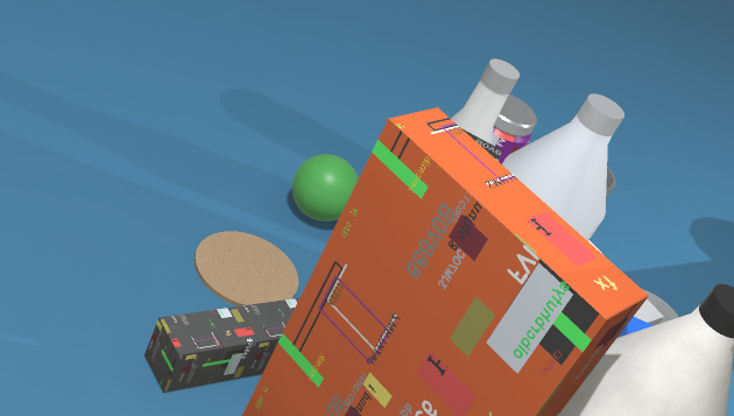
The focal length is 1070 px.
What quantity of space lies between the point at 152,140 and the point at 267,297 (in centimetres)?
22.7

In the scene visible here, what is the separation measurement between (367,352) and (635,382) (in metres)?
0.181

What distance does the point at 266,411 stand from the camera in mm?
813

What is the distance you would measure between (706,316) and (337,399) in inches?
10.42

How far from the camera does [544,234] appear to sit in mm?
635

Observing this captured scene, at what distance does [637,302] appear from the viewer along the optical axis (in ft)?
2.034

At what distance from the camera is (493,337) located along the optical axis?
2.132 ft

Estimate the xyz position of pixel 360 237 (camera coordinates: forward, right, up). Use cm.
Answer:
(70.7, -0.4, -1.9)

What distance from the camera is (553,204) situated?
2.569ft

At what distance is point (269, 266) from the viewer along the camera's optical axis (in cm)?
98.0

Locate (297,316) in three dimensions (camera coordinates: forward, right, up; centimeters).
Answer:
(76.6, -5.0, -7.8)

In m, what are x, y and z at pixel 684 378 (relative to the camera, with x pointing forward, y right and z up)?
(0.639, 0.191, -0.102)

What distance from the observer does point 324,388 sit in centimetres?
76.3

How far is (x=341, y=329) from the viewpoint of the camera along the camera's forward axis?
0.738 m

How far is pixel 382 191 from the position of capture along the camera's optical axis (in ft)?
2.250
